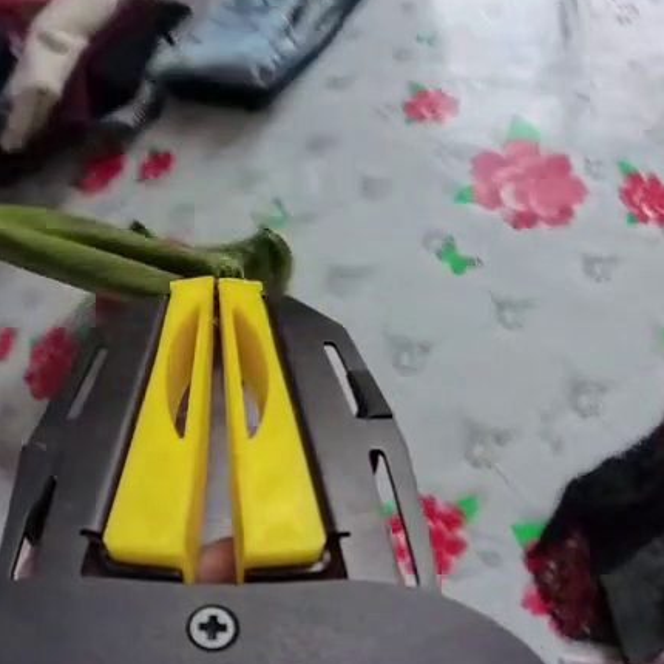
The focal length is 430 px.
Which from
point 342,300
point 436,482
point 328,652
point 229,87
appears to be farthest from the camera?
point 229,87

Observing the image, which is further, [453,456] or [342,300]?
[342,300]

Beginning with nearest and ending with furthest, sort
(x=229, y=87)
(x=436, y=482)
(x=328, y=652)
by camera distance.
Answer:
(x=328, y=652) < (x=436, y=482) < (x=229, y=87)

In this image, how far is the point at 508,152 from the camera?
502 millimetres

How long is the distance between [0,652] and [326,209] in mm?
543

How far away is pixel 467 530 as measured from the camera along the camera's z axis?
1.257 feet

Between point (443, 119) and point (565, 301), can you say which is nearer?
point (565, 301)

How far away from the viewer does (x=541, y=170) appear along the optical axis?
1.588 ft

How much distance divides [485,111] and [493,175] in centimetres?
10.5

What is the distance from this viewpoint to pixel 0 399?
0.573 meters

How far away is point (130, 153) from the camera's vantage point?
0.703 m

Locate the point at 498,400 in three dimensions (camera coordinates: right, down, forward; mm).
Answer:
(163, 66, 417)

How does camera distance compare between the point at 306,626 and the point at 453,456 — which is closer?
the point at 306,626

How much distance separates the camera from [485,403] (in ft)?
1.375

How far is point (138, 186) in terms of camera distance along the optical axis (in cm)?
66.4

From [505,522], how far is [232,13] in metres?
0.864

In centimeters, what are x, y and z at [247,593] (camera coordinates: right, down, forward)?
(-0.9, 3.4, 5.1)

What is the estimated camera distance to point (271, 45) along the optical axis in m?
0.574

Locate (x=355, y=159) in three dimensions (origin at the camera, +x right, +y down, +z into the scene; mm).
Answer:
(40, -225, 557)

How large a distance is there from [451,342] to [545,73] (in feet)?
1.357

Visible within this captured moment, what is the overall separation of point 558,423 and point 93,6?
0.979m

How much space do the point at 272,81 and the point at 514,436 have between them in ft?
1.856

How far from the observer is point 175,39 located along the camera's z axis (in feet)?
2.415
